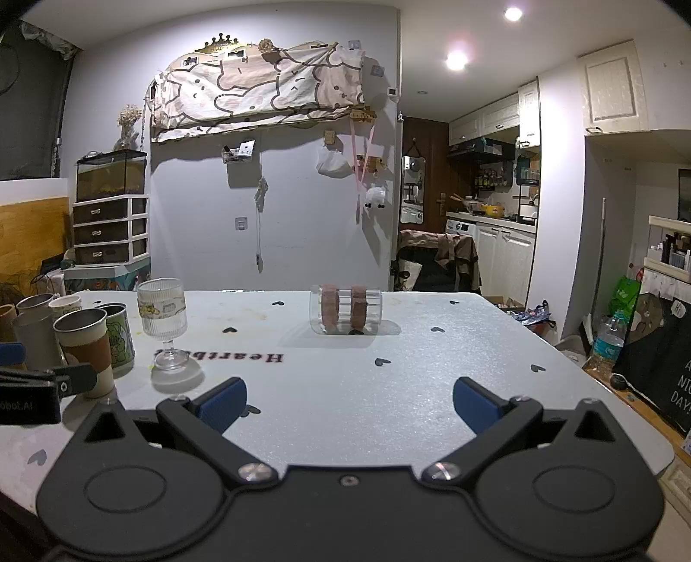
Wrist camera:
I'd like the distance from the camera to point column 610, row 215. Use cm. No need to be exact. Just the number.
138
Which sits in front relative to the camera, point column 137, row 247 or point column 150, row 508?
point column 150, row 508
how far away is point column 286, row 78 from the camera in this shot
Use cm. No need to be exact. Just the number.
112
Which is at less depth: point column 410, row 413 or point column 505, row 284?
point column 410, row 413
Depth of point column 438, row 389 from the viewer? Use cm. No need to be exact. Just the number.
41
